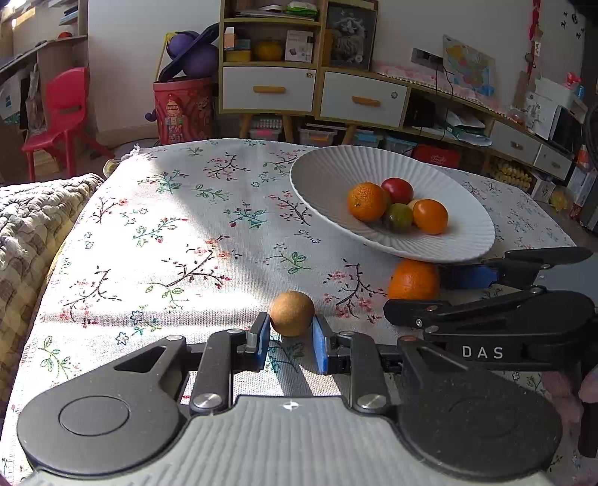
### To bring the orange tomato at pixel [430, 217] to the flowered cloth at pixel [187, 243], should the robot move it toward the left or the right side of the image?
left

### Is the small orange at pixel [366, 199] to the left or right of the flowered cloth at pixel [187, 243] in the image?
right

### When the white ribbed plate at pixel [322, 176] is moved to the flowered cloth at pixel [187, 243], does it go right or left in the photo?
left

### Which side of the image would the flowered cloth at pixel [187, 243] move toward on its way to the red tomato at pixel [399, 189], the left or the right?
right

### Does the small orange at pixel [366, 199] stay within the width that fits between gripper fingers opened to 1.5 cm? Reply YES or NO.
NO

